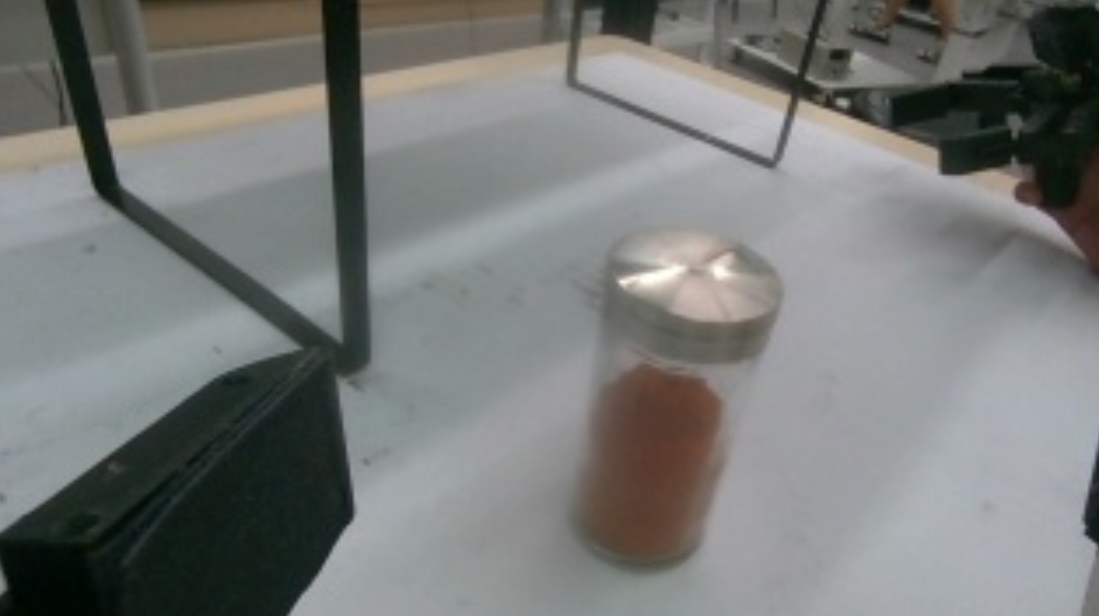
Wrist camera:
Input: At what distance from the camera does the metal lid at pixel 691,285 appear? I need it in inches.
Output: The distance from the camera to the metal lid at pixel 691,285 is 7.9in.
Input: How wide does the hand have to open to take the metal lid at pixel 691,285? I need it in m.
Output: The real width of the metal lid at pixel 691,285 is roughly 0.046m.
